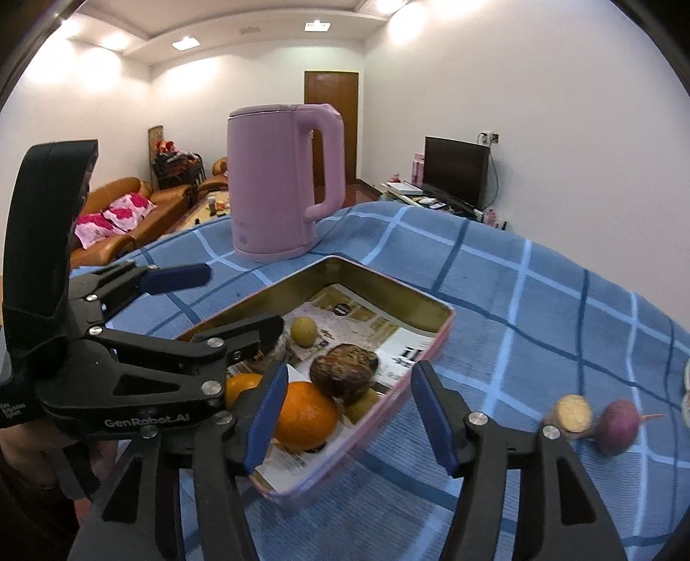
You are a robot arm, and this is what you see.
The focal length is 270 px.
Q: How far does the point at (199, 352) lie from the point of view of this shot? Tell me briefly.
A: Approximately 92 millimetres.
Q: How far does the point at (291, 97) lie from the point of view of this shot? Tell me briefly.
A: Approximately 3192 millimetres.
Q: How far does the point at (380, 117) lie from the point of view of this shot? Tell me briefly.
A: Approximately 2951 millimetres.
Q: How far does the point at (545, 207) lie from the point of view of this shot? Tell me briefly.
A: Approximately 1111 millimetres.
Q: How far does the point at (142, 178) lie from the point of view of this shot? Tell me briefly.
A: Approximately 2790 millimetres.
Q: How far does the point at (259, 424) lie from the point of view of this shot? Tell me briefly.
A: Approximately 76 millimetres.
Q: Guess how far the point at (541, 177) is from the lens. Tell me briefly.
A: Close to 1083 millimetres.
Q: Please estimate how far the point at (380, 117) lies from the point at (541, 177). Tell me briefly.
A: 2639 millimetres or so.
